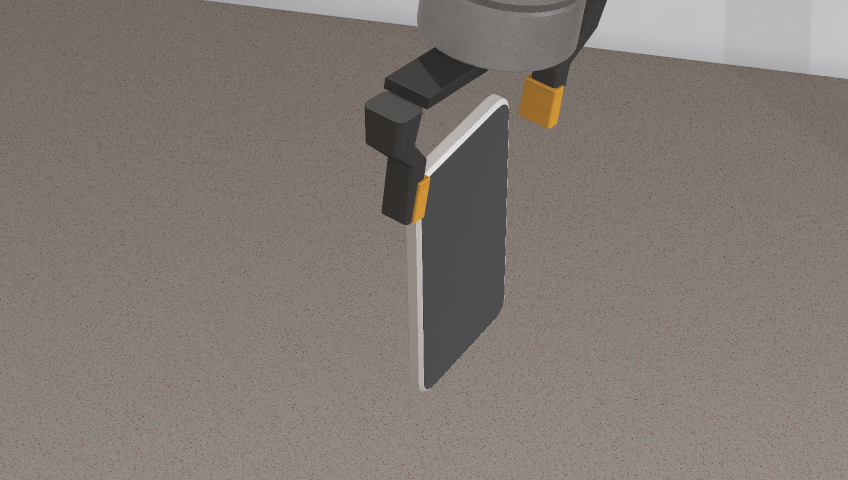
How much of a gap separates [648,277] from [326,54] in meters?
1.16

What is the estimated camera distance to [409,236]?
943 mm

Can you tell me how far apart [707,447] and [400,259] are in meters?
0.67

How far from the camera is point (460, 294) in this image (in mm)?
1002

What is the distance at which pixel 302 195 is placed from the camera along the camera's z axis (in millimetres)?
3269

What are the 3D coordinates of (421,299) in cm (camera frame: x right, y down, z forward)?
(-0.1, 2.6, 97.0)

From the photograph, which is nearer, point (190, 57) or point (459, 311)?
point (459, 311)

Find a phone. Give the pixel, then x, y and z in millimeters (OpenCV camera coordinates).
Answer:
(458, 243), at (15, 2, 976)

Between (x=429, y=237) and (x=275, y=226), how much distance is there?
2.21m

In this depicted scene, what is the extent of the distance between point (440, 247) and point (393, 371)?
1735mm

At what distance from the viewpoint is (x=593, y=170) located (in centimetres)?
335.4

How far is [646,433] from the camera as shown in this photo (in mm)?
2523

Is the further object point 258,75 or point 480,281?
point 258,75

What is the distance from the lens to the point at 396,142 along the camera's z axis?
874 mm

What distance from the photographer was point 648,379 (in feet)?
8.72

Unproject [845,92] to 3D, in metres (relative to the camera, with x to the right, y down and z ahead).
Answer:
(0.699, -0.245, 3.697)

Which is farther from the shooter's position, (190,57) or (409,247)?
(190,57)

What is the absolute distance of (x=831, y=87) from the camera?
3724 mm
